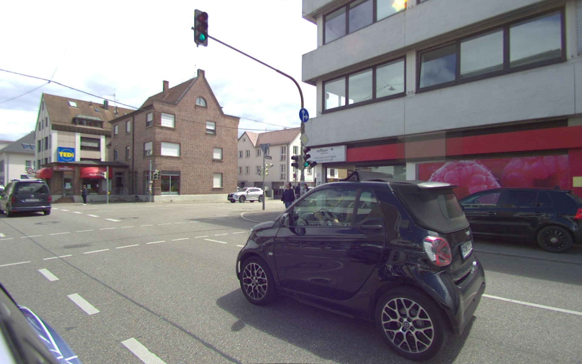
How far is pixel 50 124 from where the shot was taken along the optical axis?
43.6 metres

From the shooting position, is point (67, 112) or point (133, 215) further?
point (67, 112)

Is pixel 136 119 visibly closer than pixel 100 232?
No

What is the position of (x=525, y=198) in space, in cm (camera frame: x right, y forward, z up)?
(180, 227, -13)

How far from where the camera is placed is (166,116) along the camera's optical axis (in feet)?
103

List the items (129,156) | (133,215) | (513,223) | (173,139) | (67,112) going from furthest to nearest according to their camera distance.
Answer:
(67,112)
(129,156)
(173,139)
(133,215)
(513,223)

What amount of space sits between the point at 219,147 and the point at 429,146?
1094 inches

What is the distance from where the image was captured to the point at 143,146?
106ft

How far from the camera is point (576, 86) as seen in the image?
29.2ft

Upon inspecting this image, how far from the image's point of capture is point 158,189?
3049 centimetres

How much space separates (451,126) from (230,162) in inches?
1146

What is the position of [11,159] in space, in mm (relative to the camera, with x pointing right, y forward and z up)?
(-49795, 54691, 3815)

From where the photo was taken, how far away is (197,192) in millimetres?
33912

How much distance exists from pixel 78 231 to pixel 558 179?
16.1m

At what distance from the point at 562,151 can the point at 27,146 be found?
75.9 metres

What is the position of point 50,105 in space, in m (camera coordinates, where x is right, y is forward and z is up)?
(-35.55, 45.58, 11.01)

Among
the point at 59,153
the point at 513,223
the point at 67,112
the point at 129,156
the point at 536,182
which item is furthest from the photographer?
the point at 67,112

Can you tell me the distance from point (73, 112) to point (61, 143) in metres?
6.68

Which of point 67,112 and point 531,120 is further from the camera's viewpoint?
point 67,112

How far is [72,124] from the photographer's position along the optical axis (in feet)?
147

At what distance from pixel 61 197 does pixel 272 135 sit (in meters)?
28.6

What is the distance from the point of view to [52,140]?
42.3 metres

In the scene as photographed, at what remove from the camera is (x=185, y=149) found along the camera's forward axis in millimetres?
32824
